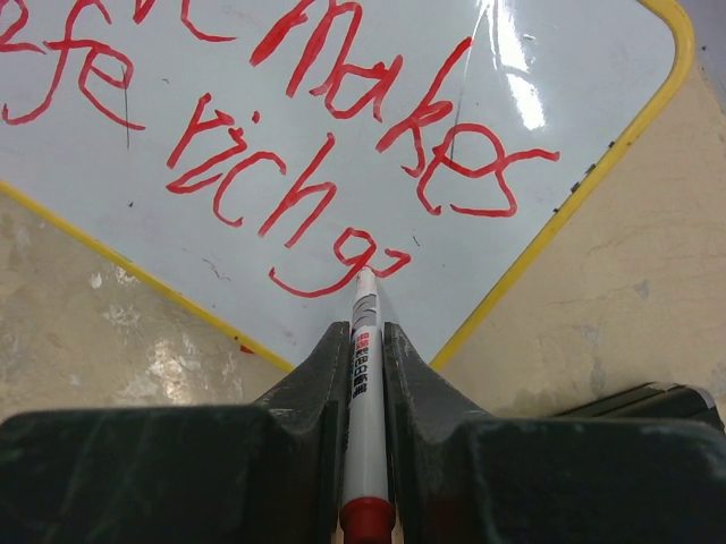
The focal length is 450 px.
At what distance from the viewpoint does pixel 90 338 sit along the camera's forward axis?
0.314m

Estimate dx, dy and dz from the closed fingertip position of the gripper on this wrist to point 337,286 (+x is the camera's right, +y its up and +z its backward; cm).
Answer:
(-1.5, 1.5, -5.9)

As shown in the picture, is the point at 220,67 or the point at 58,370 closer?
the point at 220,67

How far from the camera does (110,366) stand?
0.314 metres

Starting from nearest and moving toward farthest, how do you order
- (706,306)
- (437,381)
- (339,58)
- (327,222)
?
(437,381), (339,58), (327,222), (706,306)

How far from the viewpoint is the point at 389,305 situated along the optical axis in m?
0.203

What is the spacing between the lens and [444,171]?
0.613ft

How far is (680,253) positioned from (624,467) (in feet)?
1.538

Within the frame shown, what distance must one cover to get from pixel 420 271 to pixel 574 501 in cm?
17.2

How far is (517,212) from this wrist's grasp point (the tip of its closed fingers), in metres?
0.086

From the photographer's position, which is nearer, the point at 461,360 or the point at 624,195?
the point at 461,360

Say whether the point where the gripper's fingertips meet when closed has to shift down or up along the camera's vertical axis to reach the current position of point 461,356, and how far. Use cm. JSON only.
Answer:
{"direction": "down", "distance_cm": 4.5}

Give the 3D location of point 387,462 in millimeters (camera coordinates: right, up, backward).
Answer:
(3, -36, -88)

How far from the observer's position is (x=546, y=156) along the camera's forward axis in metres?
0.177

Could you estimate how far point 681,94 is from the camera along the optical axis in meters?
0.440

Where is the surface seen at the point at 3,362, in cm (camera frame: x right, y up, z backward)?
(-25.2, -5.7, -30.2)

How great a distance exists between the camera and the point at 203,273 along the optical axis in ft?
0.707

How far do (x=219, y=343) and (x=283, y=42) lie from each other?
0.729 feet

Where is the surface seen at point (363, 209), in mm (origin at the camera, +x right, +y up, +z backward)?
(-4, 31, -197)

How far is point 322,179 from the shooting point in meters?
0.195

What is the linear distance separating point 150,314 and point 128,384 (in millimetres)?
51

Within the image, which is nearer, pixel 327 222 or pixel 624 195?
pixel 327 222

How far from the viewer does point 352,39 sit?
174mm

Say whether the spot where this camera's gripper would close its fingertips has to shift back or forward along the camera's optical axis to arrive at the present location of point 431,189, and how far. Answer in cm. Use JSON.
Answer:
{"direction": "forward", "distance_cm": 4.1}

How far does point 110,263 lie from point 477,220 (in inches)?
10.67

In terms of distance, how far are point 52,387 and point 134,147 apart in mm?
206

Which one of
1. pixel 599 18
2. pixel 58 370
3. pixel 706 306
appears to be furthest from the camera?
pixel 706 306
